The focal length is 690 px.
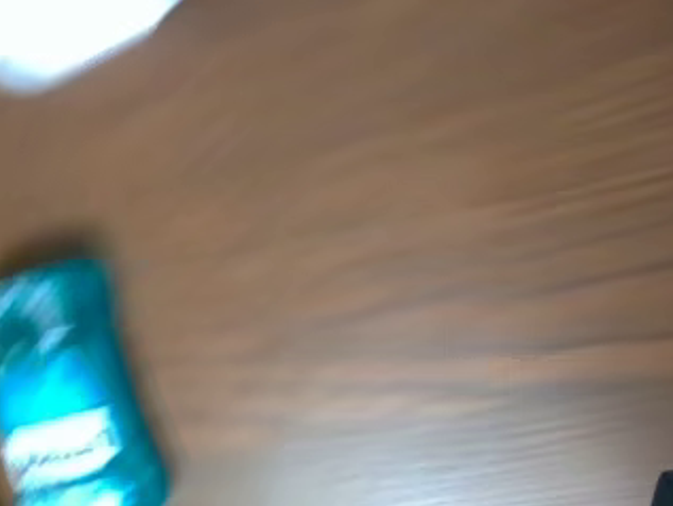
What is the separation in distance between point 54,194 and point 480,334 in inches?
8.57

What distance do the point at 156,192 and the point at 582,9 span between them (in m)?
0.201

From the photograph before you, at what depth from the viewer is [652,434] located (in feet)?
0.986

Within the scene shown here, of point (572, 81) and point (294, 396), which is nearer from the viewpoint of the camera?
point (572, 81)

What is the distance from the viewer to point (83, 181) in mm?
335

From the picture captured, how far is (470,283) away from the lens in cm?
30.6

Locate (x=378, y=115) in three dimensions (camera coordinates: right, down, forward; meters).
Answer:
(0.018, -0.059, 0.307)

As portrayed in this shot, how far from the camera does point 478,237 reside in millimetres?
303

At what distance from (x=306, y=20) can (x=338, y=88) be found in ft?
0.108

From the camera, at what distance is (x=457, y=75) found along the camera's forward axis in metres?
0.300

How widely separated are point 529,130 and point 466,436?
0.136 meters

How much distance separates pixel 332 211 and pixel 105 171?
11.5 centimetres

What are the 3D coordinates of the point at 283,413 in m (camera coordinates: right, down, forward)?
(-0.026, 0.078, 0.329)

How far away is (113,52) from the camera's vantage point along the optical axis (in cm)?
32.8

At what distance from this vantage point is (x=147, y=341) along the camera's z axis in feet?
1.103

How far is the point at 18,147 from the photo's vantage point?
0.340 m

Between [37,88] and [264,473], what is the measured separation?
0.222 metres

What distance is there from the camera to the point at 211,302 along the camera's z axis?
12.93 inches

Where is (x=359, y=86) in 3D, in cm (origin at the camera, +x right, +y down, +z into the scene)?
(0.9, -7.2, 30.7)

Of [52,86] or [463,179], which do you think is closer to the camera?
[463,179]
